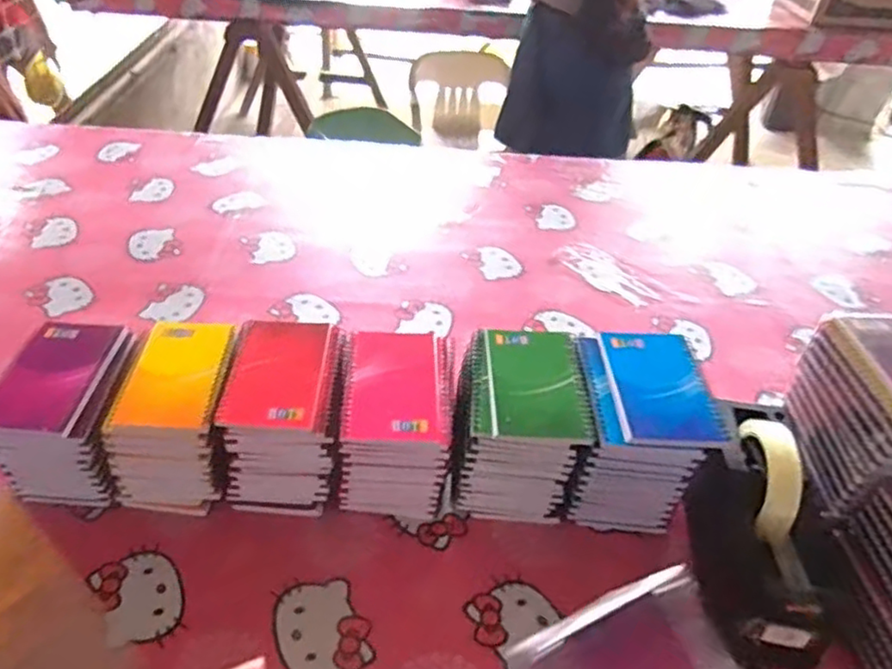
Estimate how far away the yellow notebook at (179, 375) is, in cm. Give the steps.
Endpoints: (109, 425), (235, 327)
Real size ≈ 14.4 cm
Size in the image = √((235 - 109)² + (425 - 327)²) = 160 px
Focal length ≈ 650 px
Distance from the camera = focal length · real size / size in the image = 650 · 14.4 / 160 = 58.5 cm
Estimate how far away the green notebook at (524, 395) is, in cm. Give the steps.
Endpoints: (469, 399), (588, 399)
Real size ≈ 10.6 cm
Size in the image = 588 - 469 = 119 px
Distance from the camera = focal length · real size / size in the image = 650 · 10.6 / 119 = 57.9 cm
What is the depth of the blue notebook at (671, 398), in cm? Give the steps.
Endpoints: (598, 335), (728, 442)
Real size ≈ 15.0 cm
Size in the image = √((728 - 598)² + (442 - 335)²) = 168 px
Distance from the camera = focal length · real size / size in the image = 650 · 15.0 / 168 = 58.0 cm
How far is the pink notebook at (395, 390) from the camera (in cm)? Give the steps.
Endpoints: (395, 332), (395, 443)
Real size ≈ 9.8 cm
Size in the image = 443 - 332 = 111 px
Distance from the camera = focal length · real size / size in the image = 650 · 9.8 / 111 = 57.4 cm
